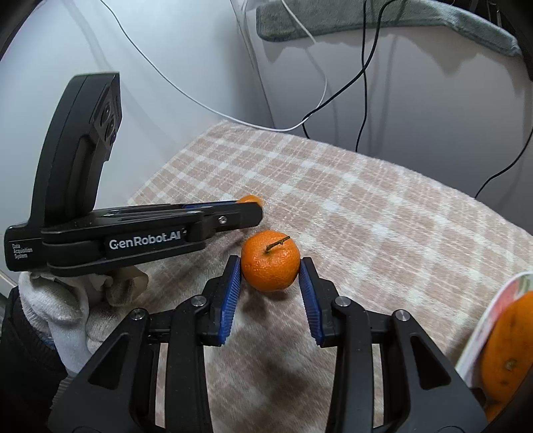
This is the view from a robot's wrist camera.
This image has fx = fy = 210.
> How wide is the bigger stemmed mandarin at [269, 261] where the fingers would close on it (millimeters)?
Roughly 34 mm
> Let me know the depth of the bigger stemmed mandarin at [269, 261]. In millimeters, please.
Roughly 108 mm
